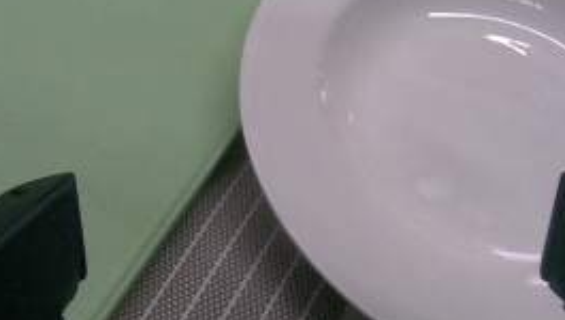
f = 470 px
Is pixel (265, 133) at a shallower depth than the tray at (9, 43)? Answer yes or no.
Yes.
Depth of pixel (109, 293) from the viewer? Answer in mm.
About 171 mm.
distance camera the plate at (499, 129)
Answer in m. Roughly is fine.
About 0.20 m.
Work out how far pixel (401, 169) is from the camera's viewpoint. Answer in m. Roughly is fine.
About 0.19 m.
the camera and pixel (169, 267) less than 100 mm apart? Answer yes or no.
No.
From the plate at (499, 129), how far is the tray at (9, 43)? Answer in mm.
About 232 mm.
